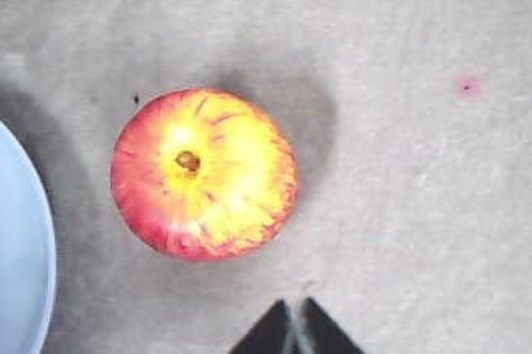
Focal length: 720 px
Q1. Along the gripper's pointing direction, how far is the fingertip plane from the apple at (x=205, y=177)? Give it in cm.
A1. 15.1 cm

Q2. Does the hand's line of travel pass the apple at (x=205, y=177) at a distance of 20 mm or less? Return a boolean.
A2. false

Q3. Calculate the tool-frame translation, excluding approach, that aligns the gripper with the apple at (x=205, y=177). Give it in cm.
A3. left by 3.6 cm and down by 3.0 cm

